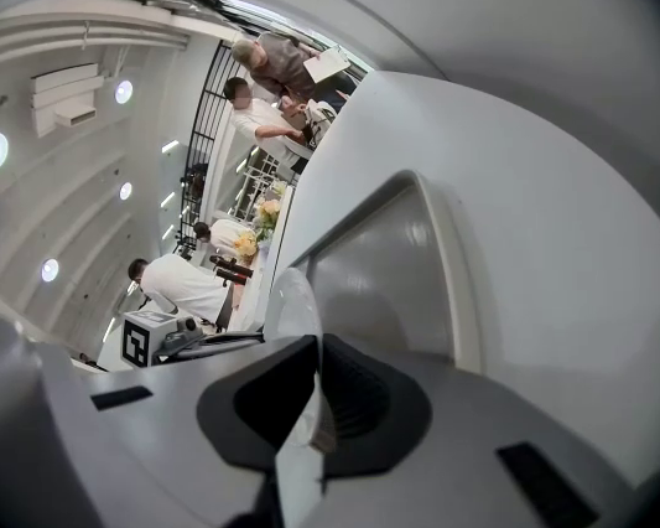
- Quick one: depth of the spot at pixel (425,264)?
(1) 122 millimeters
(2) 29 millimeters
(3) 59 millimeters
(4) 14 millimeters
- 1
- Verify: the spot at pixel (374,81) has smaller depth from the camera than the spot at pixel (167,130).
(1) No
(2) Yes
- 2
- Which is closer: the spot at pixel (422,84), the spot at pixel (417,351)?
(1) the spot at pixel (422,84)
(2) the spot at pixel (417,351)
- 2
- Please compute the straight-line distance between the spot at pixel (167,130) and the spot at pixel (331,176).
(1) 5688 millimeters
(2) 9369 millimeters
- 1
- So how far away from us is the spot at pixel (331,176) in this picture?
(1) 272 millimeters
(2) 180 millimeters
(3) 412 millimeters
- 3
